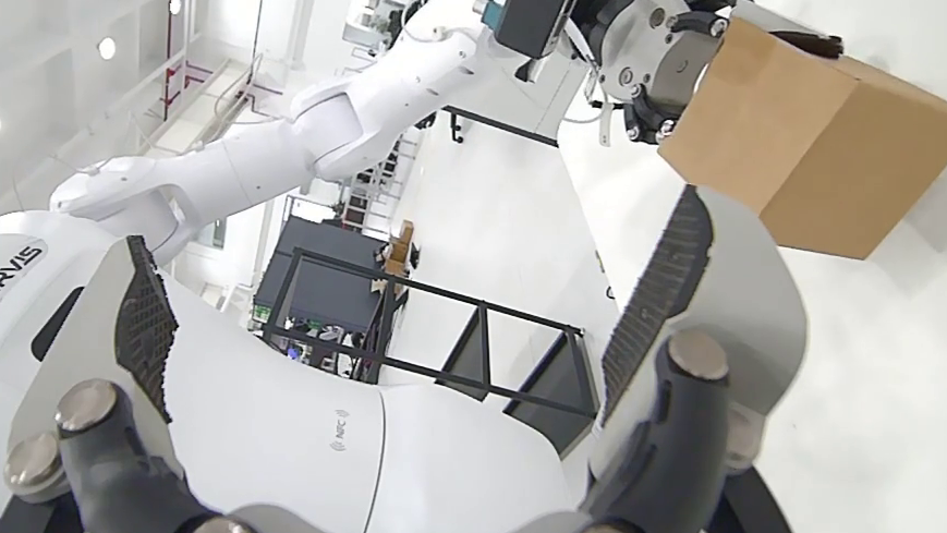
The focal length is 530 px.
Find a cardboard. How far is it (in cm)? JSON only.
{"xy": [832, 148], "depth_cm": 21.2}
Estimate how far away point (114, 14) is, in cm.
521.5
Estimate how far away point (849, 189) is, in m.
0.23
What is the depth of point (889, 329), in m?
0.27
